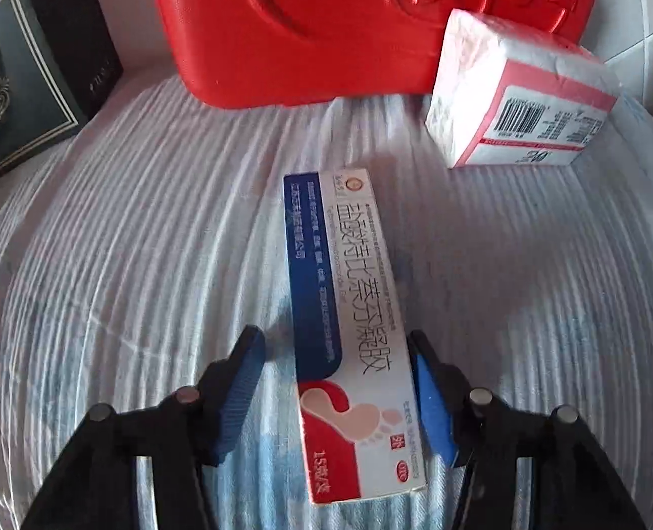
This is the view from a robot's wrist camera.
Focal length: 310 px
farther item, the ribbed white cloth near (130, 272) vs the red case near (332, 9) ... ribbed white cloth
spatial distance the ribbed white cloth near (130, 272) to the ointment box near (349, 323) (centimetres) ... 11.7
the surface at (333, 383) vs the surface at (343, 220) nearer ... surface at (333, 383)
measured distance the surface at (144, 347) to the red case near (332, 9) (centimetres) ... 18.2
